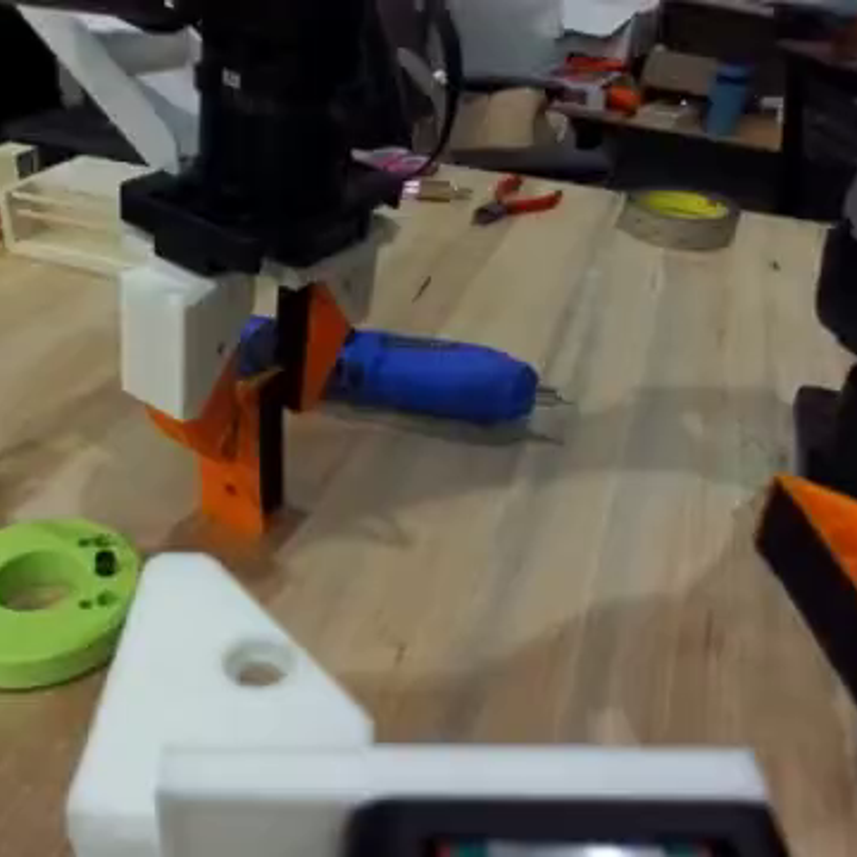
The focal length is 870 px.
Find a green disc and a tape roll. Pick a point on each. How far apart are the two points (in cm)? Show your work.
Green disc: at (27, 598), depth ≈ 38.2 cm
Tape roll: at (677, 217), depth ≈ 79.5 cm
Difference across the image ≈ 51.2 cm
Depth difference = 79.5 - 38.2 = 41.3 cm
Straight-line distance = √(difference across the image² + depth difference²) = √(51.2² + 41.3²) = 65.8 cm
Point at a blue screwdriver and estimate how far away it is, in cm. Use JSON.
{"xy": [446, 379], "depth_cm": 50.4}
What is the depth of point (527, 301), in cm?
68.2
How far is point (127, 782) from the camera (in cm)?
11.1
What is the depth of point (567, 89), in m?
2.19
